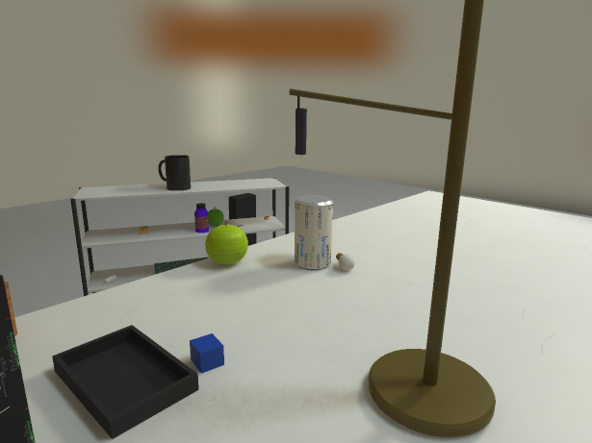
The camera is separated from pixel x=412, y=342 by fifty-three centimetres.
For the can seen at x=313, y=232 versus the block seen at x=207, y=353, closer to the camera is the block.
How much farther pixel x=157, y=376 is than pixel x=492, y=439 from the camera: seven centimetres.
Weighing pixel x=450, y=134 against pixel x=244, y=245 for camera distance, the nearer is pixel x=450, y=134.
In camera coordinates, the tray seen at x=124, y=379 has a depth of forty-five centimetres.
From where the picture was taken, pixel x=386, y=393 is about forty-two centimetres away.
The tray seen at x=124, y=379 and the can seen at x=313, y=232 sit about thirty-seven centimetres from each other.
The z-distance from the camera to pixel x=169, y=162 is one hundred thirty-five centimetres.
